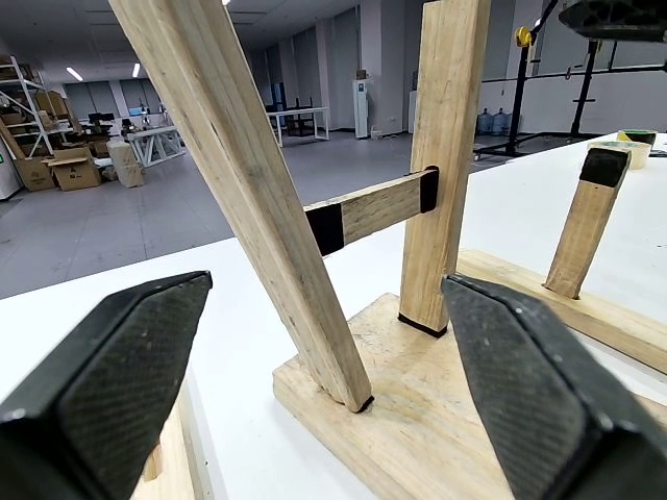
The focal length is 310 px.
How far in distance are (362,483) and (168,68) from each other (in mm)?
206

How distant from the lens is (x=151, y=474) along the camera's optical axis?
0.166m

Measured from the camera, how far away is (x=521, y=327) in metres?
0.061

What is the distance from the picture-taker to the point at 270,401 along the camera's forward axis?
0.740 feet

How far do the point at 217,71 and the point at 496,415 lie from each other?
0.116m

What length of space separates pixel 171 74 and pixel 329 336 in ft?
0.391

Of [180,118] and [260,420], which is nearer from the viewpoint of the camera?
[180,118]

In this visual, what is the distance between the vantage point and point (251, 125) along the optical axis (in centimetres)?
10.4

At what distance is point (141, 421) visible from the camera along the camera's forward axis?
0.205ft

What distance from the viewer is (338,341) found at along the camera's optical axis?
15.8 centimetres

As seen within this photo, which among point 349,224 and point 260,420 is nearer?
point 349,224

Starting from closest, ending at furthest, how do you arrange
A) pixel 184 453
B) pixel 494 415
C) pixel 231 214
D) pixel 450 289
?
pixel 494 415 < pixel 450 289 < pixel 231 214 < pixel 184 453

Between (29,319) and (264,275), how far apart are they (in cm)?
35.5

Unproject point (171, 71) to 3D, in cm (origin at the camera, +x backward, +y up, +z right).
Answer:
(-9.6, 5.9, -4.9)

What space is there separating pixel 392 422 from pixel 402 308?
0.097 m

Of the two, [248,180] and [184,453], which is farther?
[184,453]

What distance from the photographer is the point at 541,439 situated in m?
0.053

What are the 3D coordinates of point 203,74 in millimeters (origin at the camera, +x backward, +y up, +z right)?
(-92, 56, -38)

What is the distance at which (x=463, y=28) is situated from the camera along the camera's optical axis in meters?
0.173

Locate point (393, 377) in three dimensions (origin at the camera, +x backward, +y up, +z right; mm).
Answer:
(-207, -73, 39)

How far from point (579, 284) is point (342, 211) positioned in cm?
23.7

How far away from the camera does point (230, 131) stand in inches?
3.95

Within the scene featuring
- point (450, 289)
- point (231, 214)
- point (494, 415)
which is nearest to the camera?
point (494, 415)
